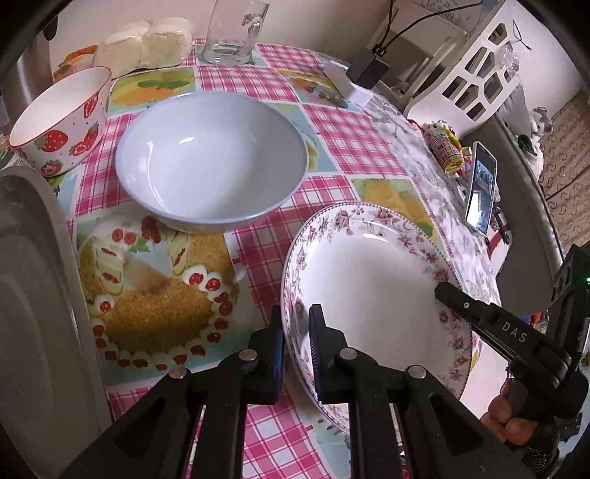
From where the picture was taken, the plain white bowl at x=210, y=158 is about 5.8 inches away.
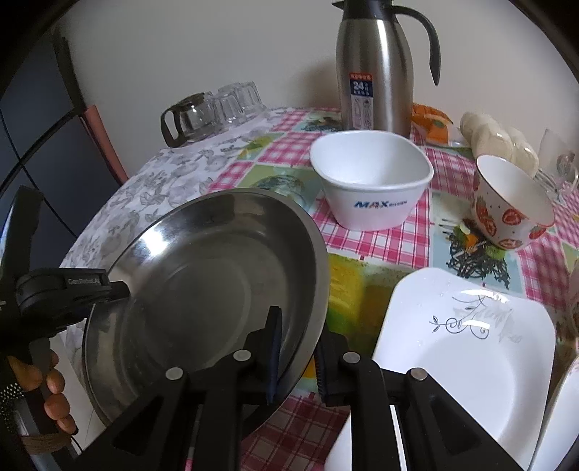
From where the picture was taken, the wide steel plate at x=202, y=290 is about 6.8 inches away.
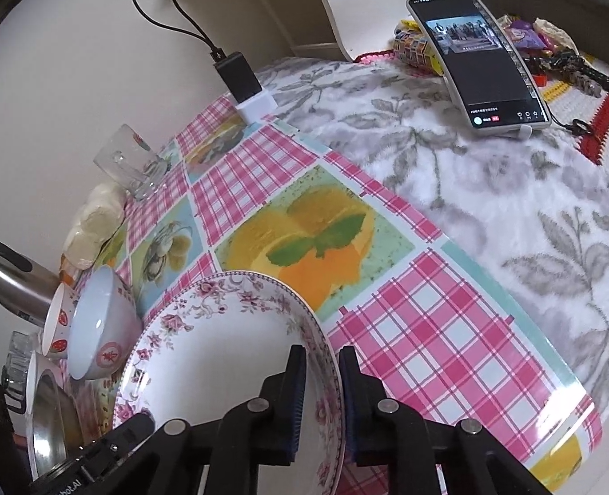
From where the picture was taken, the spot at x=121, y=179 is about 14.4 inches away.
